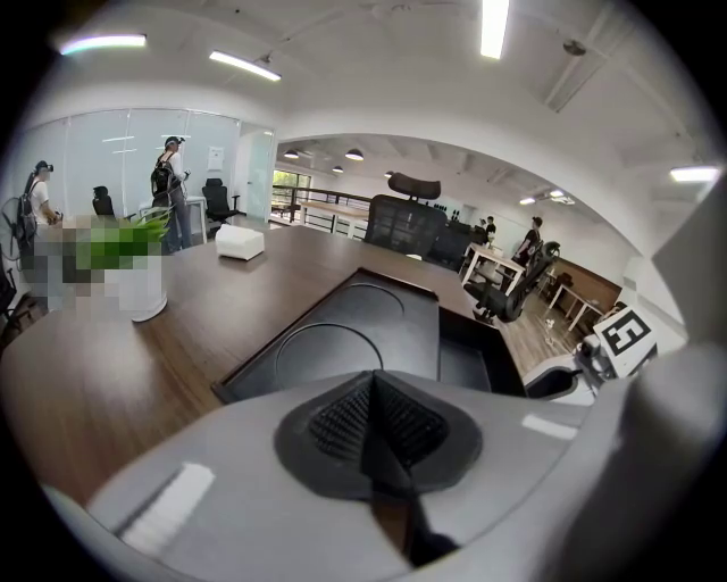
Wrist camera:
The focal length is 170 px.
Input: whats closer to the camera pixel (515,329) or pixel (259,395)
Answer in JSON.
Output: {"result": "pixel (259,395)"}
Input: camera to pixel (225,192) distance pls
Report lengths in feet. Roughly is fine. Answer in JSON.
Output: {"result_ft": 8}
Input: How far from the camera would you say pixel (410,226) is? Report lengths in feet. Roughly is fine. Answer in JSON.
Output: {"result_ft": 3}
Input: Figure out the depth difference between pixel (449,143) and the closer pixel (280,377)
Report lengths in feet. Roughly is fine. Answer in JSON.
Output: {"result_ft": 6}
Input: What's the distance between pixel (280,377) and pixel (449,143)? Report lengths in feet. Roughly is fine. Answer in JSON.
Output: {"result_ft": 10}
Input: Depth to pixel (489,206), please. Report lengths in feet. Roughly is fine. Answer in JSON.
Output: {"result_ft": 11}
